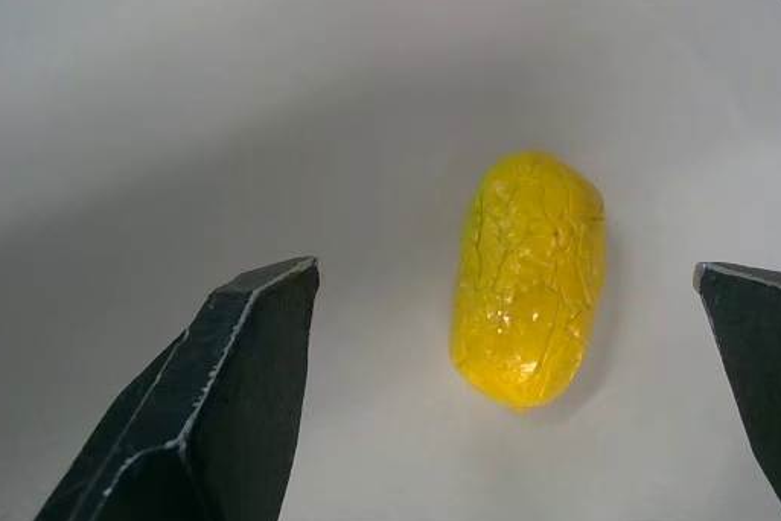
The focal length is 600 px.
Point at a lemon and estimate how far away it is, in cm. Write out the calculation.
Location: (535, 247)
Endpoints: (516, 409), (544, 153)
Size in pixels = √((544 - 516)² + (409 - 153)²) = 258 px
Actual size ≈ 7.9 cm
Distance from the camera = focal length × actual size / size in pixels = 600 × 7.9 / 258 = 18.4 cm
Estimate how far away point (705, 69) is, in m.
0.257
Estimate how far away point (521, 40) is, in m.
0.244
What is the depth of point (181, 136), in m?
0.210
